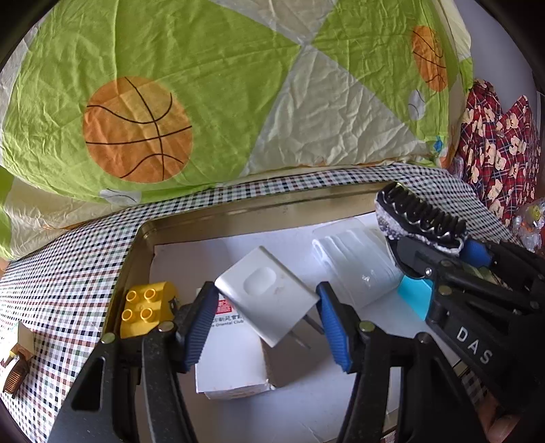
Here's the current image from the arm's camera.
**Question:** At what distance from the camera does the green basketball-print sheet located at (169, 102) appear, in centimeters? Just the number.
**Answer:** 19.7

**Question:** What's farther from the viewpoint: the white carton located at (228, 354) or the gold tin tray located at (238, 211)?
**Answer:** gold tin tray

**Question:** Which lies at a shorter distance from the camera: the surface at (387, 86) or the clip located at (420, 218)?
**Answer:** clip located at (420, 218)

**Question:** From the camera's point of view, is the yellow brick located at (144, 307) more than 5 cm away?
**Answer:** yep

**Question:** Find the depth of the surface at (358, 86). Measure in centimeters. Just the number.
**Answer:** 23.9

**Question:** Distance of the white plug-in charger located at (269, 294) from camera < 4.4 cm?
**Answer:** nope

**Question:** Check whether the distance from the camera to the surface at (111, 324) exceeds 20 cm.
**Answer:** nope

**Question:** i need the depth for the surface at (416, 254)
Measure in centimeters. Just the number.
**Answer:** 10.8

